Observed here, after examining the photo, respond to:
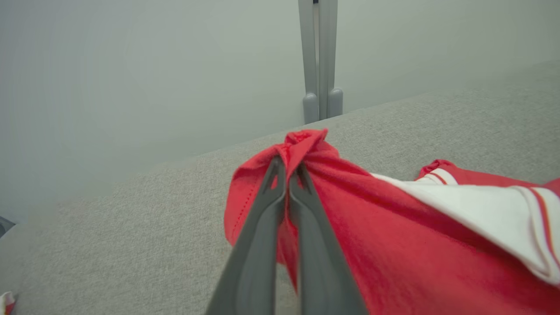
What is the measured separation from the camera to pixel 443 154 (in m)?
0.212

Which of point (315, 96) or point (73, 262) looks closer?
point (73, 262)

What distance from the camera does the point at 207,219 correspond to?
198 millimetres

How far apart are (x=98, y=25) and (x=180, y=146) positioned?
12.02 inches

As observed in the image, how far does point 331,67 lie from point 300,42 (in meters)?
0.101

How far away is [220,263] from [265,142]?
14.9 cm

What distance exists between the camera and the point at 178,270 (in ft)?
0.550

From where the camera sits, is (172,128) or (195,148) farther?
(195,148)

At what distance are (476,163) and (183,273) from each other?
28.0cm

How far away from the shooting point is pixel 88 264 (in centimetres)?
18.3

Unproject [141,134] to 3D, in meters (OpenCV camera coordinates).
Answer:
(-0.340, -0.040, 0.528)

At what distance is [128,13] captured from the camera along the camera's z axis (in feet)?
1.194

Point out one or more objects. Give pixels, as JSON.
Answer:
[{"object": "red cloth", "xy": [394, 245]}]

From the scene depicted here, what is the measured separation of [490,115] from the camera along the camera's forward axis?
24.6cm

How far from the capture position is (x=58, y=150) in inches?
19.95

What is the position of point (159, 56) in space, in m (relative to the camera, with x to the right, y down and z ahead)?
(-0.238, -0.187, 0.421)

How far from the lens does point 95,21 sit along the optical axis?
0.360 meters

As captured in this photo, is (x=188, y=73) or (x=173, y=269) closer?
(x=173, y=269)
